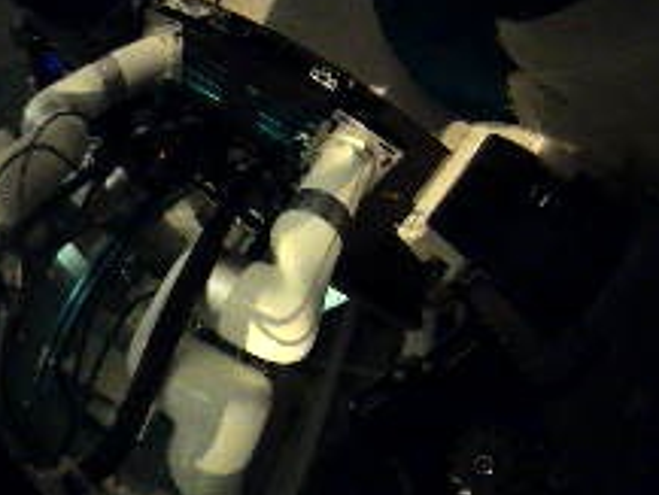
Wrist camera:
From the camera's viewpoint, the farther of point (414, 71) and point (211, 31) is point (211, 31).
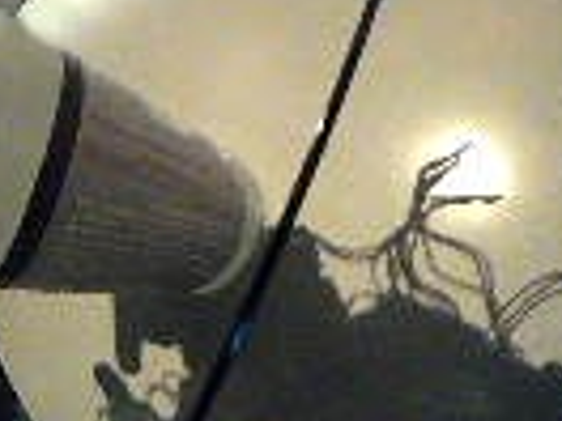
From the camera's viewpoint, the farther of point (53, 231) and point (436, 236) is point (436, 236).
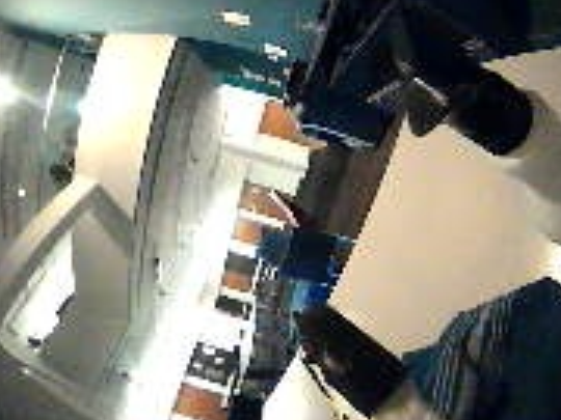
From the camera's viewpoint, the farther of point (132, 318) and point (241, 281) is point (241, 281).
